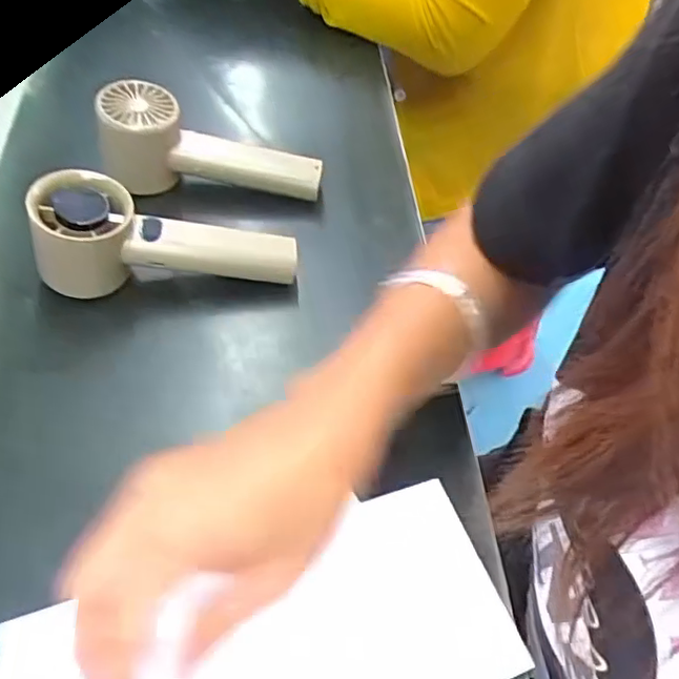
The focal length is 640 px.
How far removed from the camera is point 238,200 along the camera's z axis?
47.1cm

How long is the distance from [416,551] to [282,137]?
0.50 meters

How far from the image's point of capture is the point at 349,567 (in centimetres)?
32.5

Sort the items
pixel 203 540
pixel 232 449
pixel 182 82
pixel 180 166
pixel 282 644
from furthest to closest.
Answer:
1. pixel 182 82
2. pixel 180 166
3. pixel 282 644
4. pixel 232 449
5. pixel 203 540

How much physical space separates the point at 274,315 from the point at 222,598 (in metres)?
0.22

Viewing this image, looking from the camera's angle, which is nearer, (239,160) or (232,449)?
(232,449)

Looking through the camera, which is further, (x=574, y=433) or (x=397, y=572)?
(x=397, y=572)

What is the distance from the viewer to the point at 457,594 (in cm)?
31.9

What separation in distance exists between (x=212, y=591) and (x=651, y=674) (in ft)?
0.48

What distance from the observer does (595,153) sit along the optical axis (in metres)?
0.27

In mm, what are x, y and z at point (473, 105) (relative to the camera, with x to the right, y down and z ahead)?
(137, -238, 650)

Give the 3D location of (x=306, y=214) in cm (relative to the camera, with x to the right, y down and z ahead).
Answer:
(-2.4, -9.2, 46.9)

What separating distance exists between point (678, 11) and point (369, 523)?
0.852 ft

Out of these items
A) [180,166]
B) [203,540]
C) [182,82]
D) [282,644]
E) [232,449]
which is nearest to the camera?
[203,540]

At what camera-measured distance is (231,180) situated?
463 millimetres

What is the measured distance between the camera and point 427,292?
1.041 feet

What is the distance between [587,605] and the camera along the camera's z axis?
0.733 ft

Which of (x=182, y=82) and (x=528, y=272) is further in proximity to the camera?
(x=182, y=82)

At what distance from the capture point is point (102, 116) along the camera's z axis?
0.42 meters

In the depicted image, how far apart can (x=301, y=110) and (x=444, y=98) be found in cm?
14.7

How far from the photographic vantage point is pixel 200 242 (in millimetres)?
398

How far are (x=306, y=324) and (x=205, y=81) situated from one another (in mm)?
317

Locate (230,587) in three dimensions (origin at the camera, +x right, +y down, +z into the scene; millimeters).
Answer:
(-39, 88, 226)
